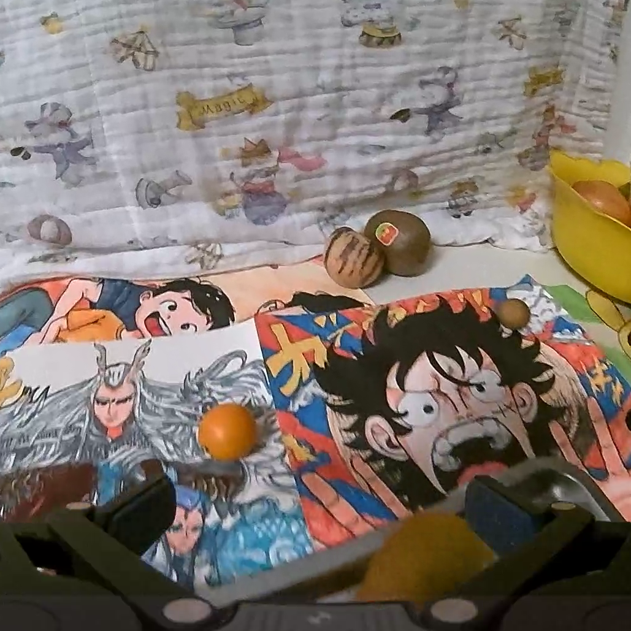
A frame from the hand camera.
[INFO] width of the striped brown fruit at (352, 257) in scene: 5.1 cm.
[INFO] the yellow bowl at (608, 254) z-depth: 36.0 cm.
[INFO] depth of the sticker at (386, 232): 38.0 cm.
